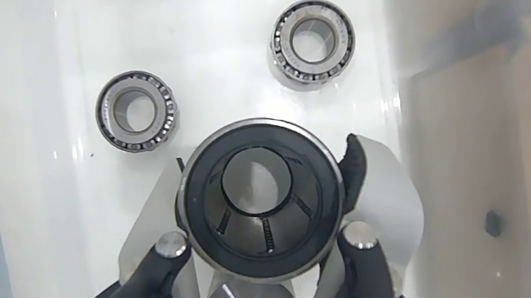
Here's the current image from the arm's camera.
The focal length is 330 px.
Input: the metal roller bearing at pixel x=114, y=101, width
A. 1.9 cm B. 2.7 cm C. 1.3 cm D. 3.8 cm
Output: D.
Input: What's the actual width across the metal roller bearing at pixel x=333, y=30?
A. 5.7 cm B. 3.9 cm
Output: B.
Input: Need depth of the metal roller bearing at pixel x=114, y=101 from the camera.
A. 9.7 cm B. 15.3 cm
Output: B.
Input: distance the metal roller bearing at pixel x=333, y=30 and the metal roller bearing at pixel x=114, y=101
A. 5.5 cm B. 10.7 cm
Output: B.
